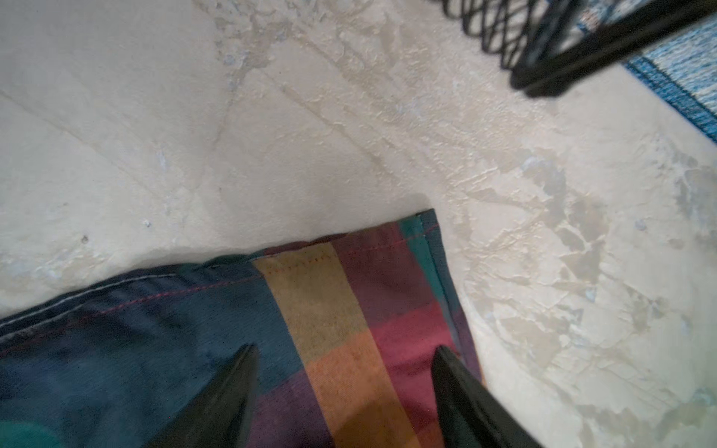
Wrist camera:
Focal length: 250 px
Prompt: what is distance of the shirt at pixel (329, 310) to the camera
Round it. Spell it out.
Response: twelve centimetres

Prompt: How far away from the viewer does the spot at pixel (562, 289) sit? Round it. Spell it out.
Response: fifteen centimetres

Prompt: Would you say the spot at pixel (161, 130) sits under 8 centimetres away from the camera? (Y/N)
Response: N

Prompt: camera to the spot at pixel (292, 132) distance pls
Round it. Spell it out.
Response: twelve centimetres

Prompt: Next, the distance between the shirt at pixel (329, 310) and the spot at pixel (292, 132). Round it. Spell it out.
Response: eight centimetres

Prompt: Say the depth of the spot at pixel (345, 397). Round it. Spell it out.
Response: twelve centimetres

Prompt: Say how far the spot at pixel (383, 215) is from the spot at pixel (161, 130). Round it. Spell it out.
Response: eleven centimetres

